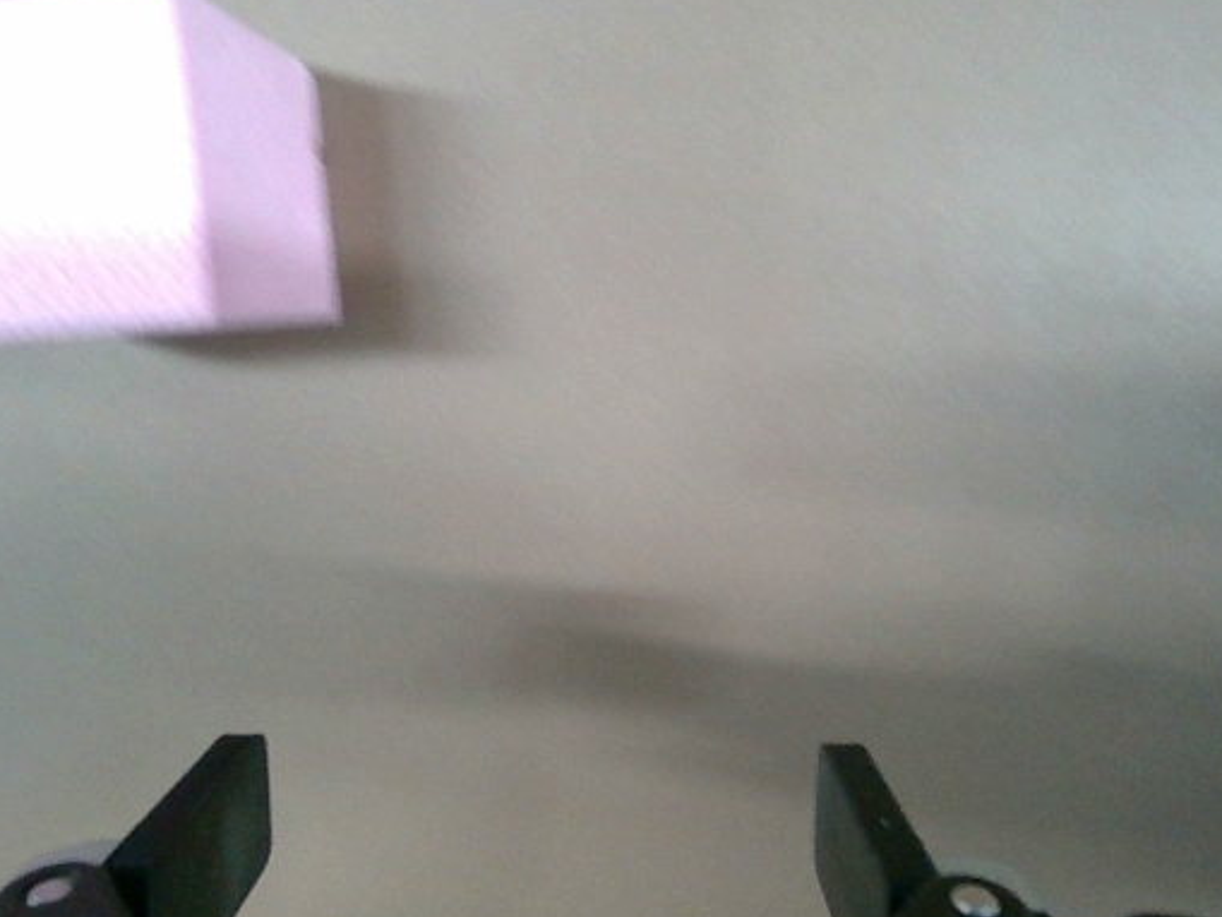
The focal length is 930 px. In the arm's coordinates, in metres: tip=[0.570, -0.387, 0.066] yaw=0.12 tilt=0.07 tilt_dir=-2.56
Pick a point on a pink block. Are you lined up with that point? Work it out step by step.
Pink block: pixel (97, 152)
Going straight down, the gripper lands at: (581, 650)
Offset right in the picture ≈ -0.078 m
Offset up in the picture ≈ 0.113 m
Picture right, in the arm's axes = (cos(yaw), sin(yaw)) = (cos(0.12), sin(0.12)) = (0.993, 0.120)
Picture up, in the arm's axes = (-sin(yaw), cos(yaw)) = (-0.120, 0.993)
Move = offset right × picture right + offset up × picture up = -0.078 × (0.993, 0.120) + 0.113 × (-0.120, 0.993) = (-0.091, 0.103) m
Goal = tip + move = (0.570, -0.387) + (-0.091, 0.103) = (0.479, -0.284) m
Distance to move = √((-0.091)² + 0.103²) = 0.137 m
Lined up (within 0.02 m)? 0.137 ≥ 0.02, so no
